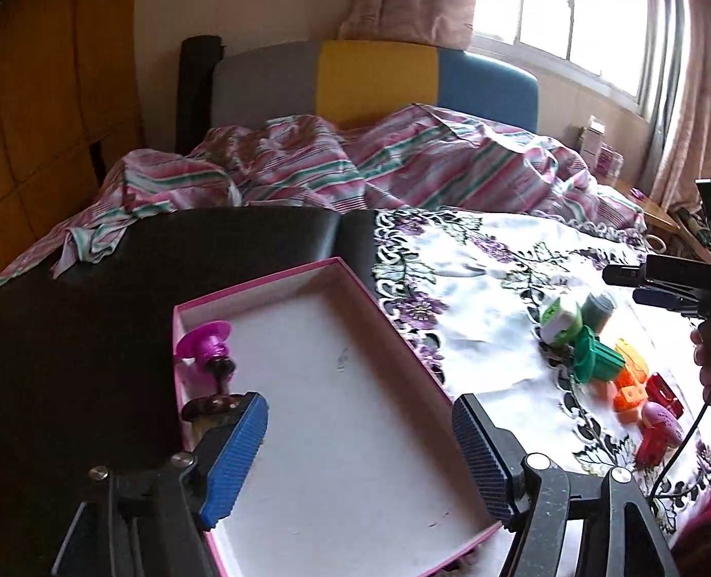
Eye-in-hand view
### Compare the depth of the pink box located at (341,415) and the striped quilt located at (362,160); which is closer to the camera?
The pink box, it seems.

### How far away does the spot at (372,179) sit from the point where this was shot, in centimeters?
70.1 cm, roughly.

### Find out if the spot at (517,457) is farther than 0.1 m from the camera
no

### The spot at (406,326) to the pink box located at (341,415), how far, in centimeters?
Around 12.0 cm.

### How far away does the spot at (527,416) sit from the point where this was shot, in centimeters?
About 24.0 cm from the camera.

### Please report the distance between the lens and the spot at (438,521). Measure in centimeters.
16.9 cm, roughly.

